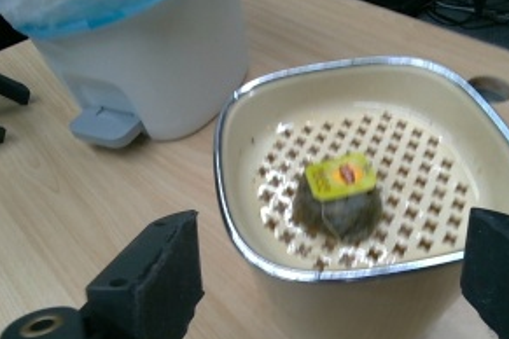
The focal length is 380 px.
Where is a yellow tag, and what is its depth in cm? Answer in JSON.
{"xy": [341, 177], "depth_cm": 18.7}
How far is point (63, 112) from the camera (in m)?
0.427
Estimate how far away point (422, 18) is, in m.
1.801
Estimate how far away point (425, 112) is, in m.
0.223
